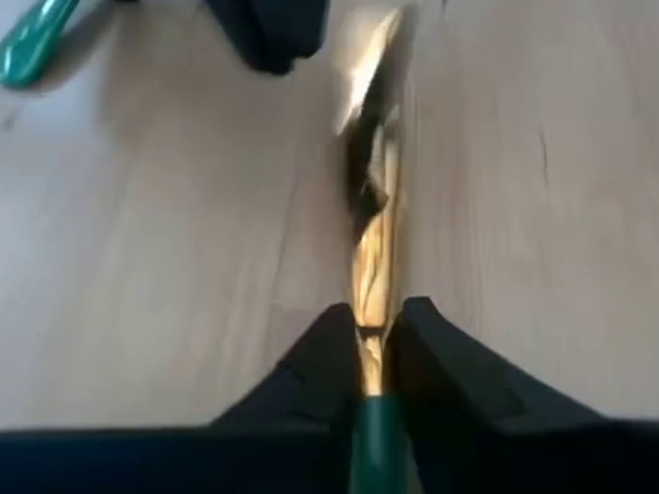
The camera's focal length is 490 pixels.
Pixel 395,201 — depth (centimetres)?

11.1 cm

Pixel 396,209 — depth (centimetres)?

11.0 cm

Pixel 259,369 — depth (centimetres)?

10.1 cm

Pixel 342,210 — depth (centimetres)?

11.2 cm

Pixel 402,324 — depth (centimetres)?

9.5 cm

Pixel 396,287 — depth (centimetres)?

10.4 cm

